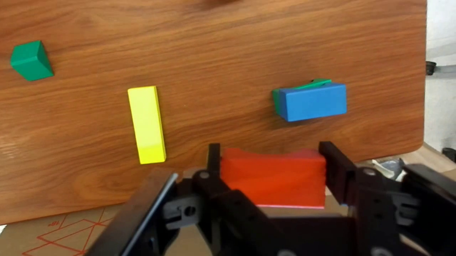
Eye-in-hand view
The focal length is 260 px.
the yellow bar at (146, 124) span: 9.2 centimeters.
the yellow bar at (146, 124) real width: 3.2 centimeters.
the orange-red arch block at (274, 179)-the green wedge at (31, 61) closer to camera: The orange-red arch block.
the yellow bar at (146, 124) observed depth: 30.2 centimeters.
